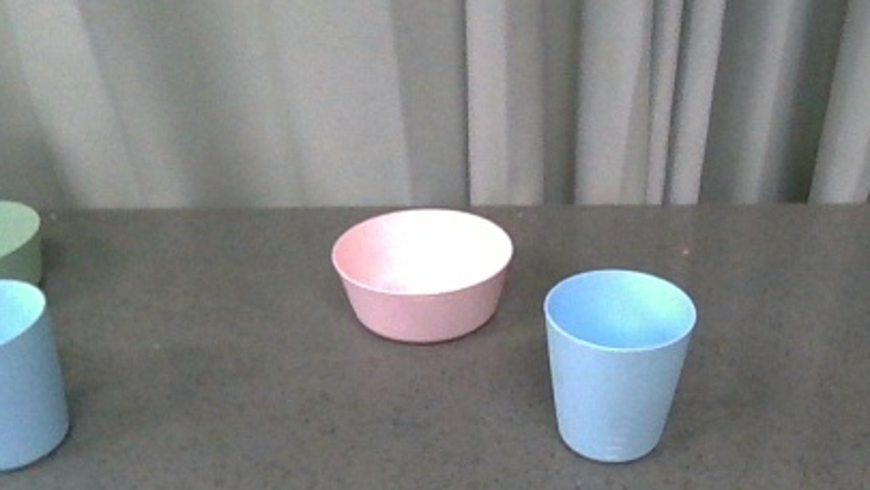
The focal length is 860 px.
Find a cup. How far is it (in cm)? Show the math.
Position in the image: (619, 327)
Edges: (619, 271), (619, 460)
Size in pixels = 460 - 271 = 189 px
Physical size ≈ 10.3 cm
Distance from the camera = focal length × physical size / size in pixels = 860 × 10.3 / 189 = 46.9 cm
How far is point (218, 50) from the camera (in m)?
0.683
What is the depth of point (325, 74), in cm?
68.0
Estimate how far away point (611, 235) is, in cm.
70.3
